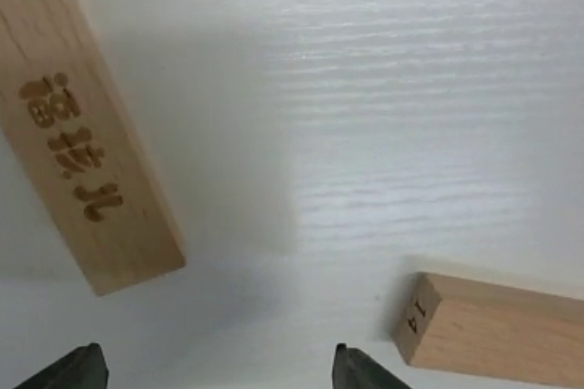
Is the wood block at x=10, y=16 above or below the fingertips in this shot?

The wood block at x=10, y=16 appears above the fingertips in the shot.

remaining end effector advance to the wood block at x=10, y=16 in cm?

Looks like 3.9 centimetres.

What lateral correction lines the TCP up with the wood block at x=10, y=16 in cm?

4.0 centimetres left or so.

